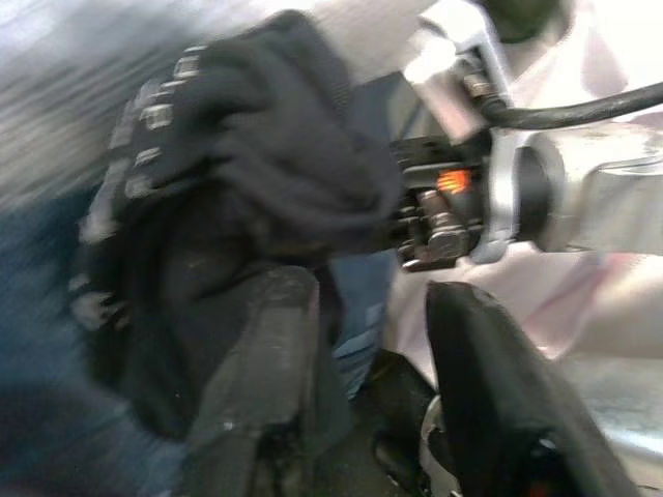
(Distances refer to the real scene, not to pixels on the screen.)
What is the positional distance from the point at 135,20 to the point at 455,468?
6.51 inches

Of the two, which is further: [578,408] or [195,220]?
[195,220]

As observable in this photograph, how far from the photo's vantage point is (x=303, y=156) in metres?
0.15

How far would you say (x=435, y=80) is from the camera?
157 mm

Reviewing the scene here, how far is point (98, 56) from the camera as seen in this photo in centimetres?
14.6

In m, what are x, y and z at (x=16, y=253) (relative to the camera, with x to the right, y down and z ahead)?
(-0.141, 0.002, 0.183)

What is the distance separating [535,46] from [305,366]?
488 millimetres

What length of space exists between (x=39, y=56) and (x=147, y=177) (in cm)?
5.0

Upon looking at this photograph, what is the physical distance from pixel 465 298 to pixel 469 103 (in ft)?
0.33

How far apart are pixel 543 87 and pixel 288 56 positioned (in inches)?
14.22

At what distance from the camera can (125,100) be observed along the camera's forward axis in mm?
163

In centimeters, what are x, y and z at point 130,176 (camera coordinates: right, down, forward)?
(-8.1, -2.8, 16.4)

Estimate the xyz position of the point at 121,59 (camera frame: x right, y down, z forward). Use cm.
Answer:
(-7.8, -6.9, 15.1)

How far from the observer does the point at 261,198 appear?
0.15 meters

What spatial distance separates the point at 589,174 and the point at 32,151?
221mm

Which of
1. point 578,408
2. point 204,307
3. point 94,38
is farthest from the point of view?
point 204,307

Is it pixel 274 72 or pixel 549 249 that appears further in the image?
pixel 549 249

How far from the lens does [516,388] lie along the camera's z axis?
0.06 meters

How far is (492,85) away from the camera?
15.2 cm

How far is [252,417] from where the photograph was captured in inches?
2.24

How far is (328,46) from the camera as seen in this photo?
0.515ft

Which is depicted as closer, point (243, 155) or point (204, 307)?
point (243, 155)

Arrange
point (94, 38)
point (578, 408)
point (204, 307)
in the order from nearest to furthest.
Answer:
1. point (578, 408)
2. point (94, 38)
3. point (204, 307)
